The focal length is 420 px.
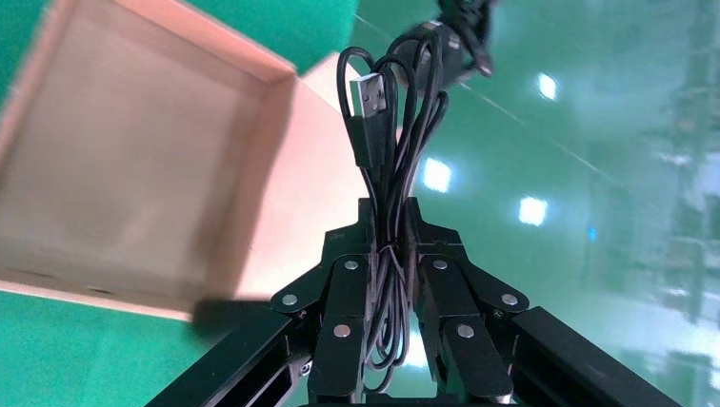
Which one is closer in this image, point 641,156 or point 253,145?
point 253,145

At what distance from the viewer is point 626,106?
2.195 m

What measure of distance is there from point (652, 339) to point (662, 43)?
1653 mm

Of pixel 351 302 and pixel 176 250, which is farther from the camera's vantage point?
pixel 176 250

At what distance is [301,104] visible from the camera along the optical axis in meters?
0.393

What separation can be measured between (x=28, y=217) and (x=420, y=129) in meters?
0.308

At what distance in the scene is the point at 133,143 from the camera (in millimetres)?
342

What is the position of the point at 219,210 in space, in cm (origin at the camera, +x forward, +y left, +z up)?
(38.3, 12.9, -0.7)

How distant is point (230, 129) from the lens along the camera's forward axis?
39.2 centimetres

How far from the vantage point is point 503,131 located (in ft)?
5.401

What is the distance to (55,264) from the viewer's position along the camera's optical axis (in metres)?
0.309

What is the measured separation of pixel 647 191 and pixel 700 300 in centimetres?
69.6

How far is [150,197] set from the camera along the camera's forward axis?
34.9 cm

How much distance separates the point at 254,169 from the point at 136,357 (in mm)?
187

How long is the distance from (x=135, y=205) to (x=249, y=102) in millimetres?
140

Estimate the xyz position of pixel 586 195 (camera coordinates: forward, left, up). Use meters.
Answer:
(1.965, -1.082, 0.039)

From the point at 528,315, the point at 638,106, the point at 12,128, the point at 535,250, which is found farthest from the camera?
the point at 638,106

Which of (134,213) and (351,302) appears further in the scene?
(134,213)

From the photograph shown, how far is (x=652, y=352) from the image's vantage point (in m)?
2.054

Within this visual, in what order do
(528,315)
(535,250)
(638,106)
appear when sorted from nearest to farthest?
(528,315)
(535,250)
(638,106)

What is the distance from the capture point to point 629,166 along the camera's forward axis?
207.2 centimetres

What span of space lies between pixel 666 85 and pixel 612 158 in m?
0.678

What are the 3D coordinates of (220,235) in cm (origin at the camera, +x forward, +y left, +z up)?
(38.2, 12.8, -2.9)
